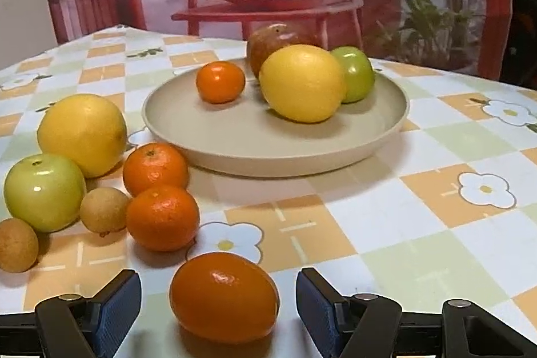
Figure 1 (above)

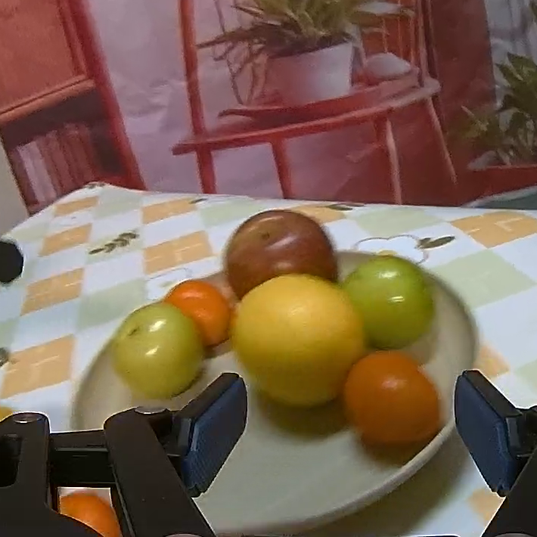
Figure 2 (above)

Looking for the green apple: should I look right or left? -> Left
